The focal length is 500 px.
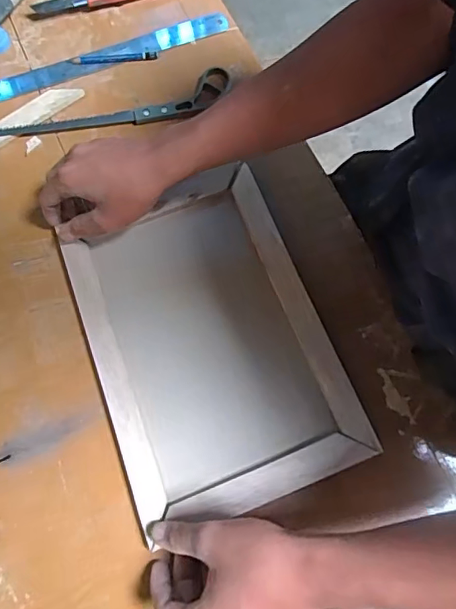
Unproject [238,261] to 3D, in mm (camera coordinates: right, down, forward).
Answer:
(9, -44, 489)

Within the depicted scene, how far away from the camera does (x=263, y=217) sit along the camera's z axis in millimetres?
499

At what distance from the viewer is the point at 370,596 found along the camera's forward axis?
1.111ft

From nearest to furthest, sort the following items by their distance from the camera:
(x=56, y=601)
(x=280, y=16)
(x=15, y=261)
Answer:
(x=56, y=601) < (x=15, y=261) < (x=280, y=16)

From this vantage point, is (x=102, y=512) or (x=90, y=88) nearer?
(x=102, y=512)

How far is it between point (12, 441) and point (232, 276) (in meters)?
0.245

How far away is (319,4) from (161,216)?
4.569 ft

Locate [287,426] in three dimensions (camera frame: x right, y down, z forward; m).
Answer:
(0.049, 0.101, 0.465)

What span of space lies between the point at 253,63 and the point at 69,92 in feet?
0.704

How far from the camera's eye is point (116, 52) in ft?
1.757

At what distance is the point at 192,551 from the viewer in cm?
39.4

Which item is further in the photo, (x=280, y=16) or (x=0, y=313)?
(x=280, y=16)

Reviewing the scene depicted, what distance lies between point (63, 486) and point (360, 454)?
0.834ft

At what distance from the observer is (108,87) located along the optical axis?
533 mm

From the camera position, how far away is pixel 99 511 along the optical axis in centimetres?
44.9

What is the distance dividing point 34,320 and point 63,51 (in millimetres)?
316

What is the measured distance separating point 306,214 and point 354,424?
19.9 cm

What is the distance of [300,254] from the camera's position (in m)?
0.499

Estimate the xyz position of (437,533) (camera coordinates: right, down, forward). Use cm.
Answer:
(12.6, 13.5, 34.7)

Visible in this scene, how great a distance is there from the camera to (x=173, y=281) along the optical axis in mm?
480

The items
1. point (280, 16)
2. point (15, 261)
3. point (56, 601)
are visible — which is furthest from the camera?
point (280, 16)

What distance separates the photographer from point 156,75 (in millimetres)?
540

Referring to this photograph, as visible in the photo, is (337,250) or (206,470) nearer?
(206,470)
